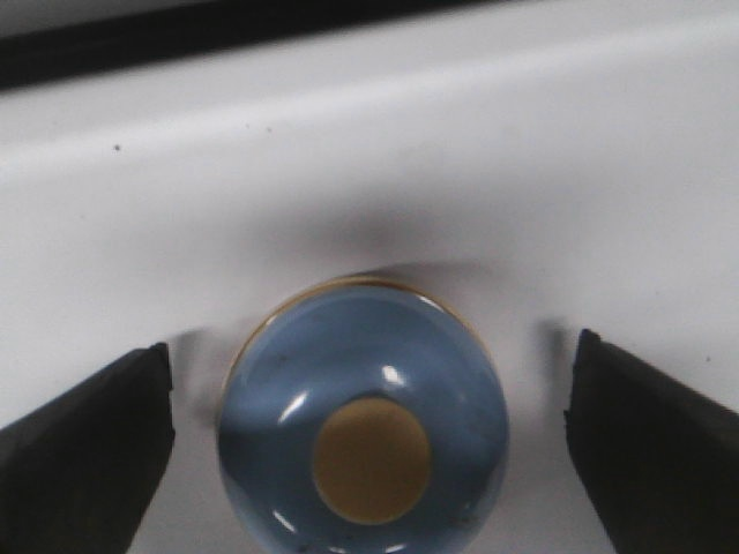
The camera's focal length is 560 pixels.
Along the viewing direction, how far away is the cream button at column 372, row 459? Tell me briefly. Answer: The cream button at column 372, row 459 has a depth from the camera of 9.7 centimetres.
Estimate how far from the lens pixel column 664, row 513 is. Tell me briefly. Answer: The range from the camera to pixel column 664, row 513 is 7.7 centimetres.
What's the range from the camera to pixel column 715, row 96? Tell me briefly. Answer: The distance between the lens and pixel column 715, row 96 is 15.3 centimetres.
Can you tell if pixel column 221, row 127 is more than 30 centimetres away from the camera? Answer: No
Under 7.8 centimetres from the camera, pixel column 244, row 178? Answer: No
